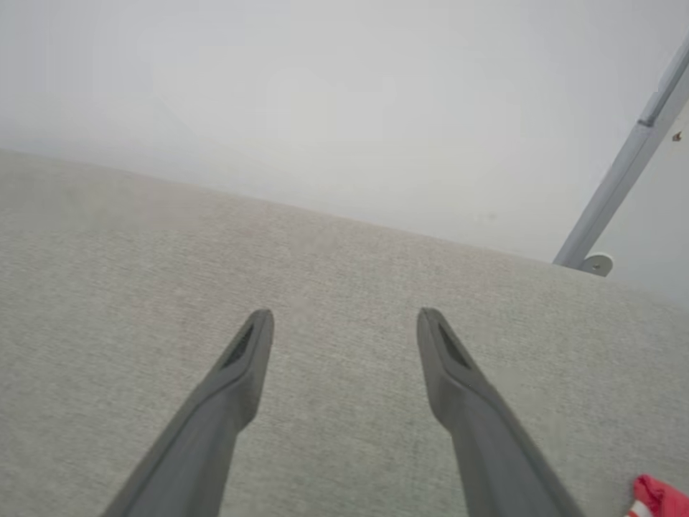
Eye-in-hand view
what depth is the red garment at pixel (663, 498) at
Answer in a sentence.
From where the picture was taken, the red garment at pixel (663, 498) is about 16.7 cm away.
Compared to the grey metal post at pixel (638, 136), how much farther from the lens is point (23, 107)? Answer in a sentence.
The depth of point (23, 107) exceeds that of the grey metal post at pixel (638, 136) by 15.9 cm.
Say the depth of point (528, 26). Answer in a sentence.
The distance from the camera to point (528, 26) is 35.5 cm.
